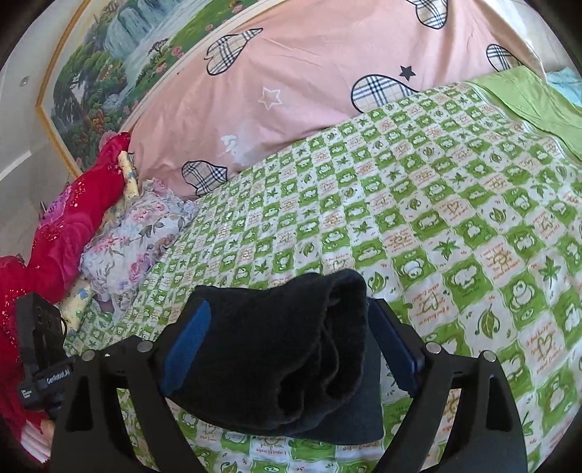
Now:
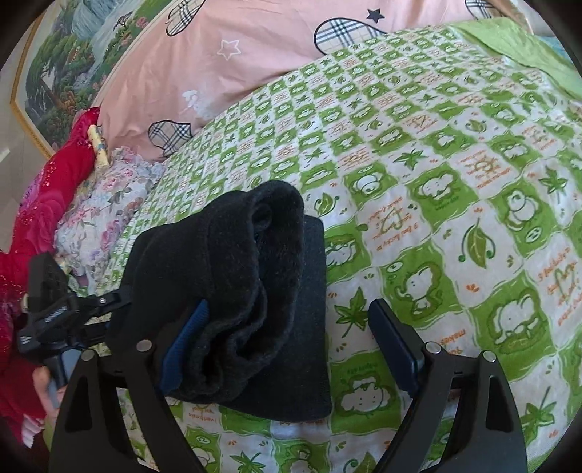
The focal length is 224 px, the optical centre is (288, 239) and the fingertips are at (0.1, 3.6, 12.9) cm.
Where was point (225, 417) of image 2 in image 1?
[295, 449]
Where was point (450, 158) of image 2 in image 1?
[476, 250]
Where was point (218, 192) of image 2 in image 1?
[267, 251]
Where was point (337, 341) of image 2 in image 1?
[387, 388]
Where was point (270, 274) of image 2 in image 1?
[341, 338]
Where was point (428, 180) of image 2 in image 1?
[458, 270]
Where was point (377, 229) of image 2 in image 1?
[419, 308]
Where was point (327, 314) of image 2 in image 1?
[381, 369]
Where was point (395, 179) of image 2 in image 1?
[434, 267]
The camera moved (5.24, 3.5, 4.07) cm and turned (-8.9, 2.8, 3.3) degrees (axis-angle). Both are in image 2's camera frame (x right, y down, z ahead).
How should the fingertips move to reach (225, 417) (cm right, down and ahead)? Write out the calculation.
Match in image 1: (295, 449)
Lens distortion: too large to triangulate
Depth ≈ 11.5 cm
Right of the camera ≈ -4.4 cm
Down from the camera ≈ 12.3 cm
From the fingertips = (right, down, depth) − fingertips = (-4.4, 12.3, 11.5) − (0.1, 3.6, 12.9) = (-4.5, 8.7, -1.4) cm
Would the fingertips close on that exact spot? no
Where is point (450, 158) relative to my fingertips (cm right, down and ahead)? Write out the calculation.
Match in image 1: (476, 250)
Lens distortion: too large to triangulate
Depth ≈ 12.6 cm
Right of the camera ≈ 12.0 cm
Down from the camera ≈ -6.1 cm
From the fingertips = (right, down, depth) − fingertips = (12.0, -6.1, 12.6) − (0.1, 3.6, 12.9) = (11.9, -9.7, -0.3) cm
Would the fingertips close on that exact spot? no
